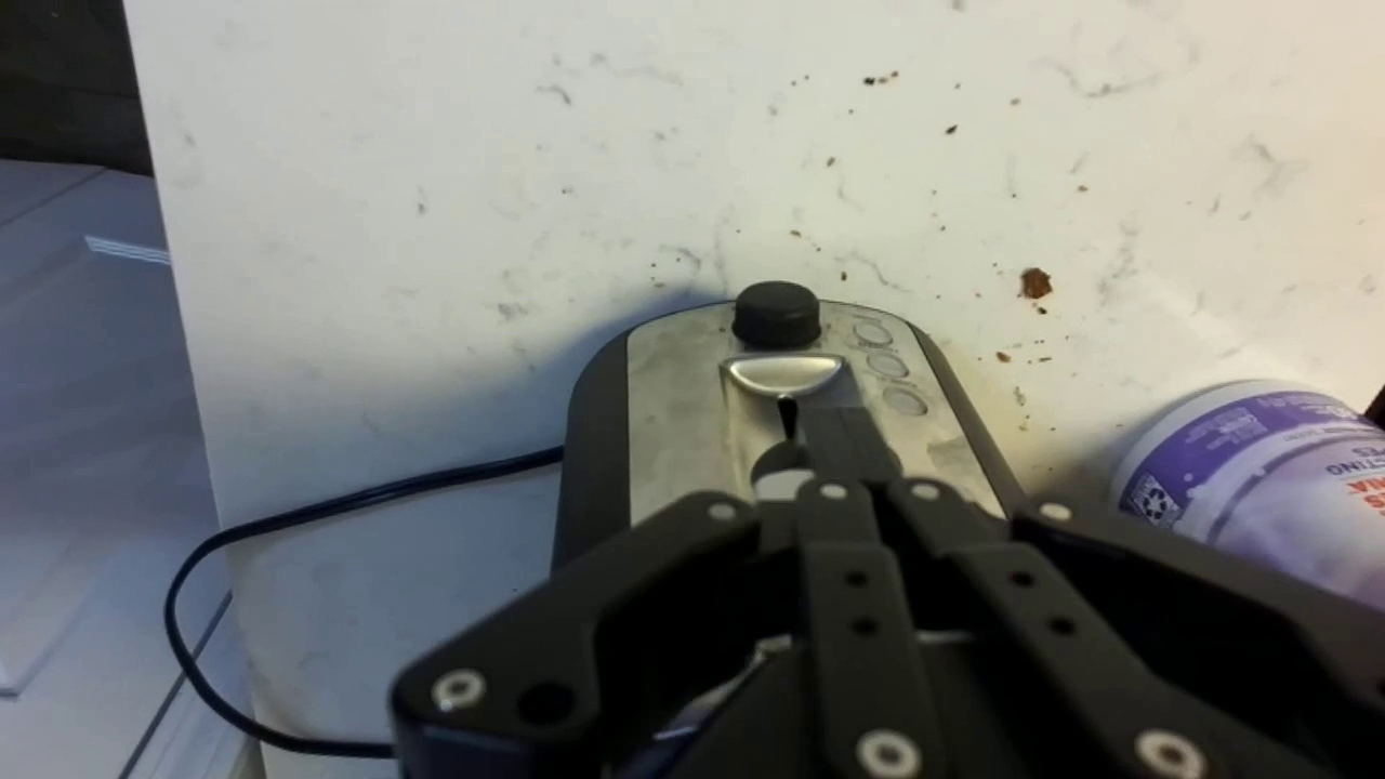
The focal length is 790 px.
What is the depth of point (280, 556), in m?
0.358
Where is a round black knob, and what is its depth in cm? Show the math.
Location: (778, 314)
Endpoints: (734, 315), (819, 315)
Apparent span = 819 − 734 = 85 px
True span ≈ 2.8 cm
Depth = focal length × true span ÷ apparent span = 790 × 2.8 ÷ 85 = 26.0 cm
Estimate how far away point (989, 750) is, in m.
0.080
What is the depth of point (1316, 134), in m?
0.279
